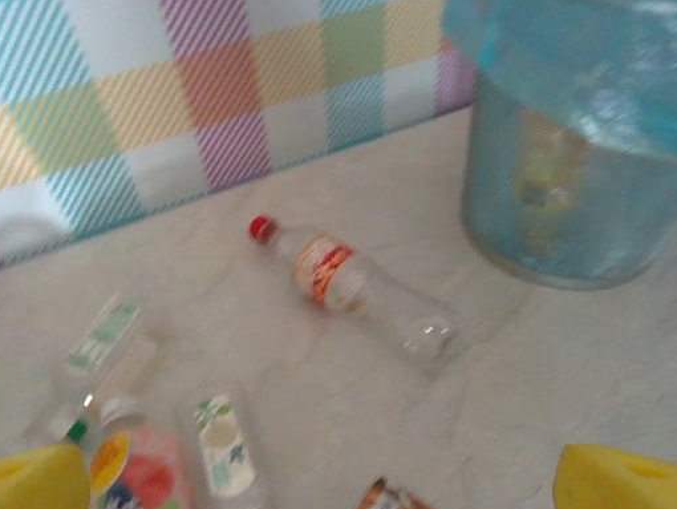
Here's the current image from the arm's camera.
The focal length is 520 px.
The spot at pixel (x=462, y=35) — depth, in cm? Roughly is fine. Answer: 42 centimetres.
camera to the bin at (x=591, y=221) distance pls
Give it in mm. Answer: 467 millimetres.
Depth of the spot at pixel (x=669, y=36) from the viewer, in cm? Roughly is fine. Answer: 32 centimetres.
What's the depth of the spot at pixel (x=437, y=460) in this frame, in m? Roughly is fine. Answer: 0.41 metres.
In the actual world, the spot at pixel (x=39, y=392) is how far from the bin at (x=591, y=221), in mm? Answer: 522 millimetres.
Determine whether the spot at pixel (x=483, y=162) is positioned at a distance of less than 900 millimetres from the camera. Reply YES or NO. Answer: YES.
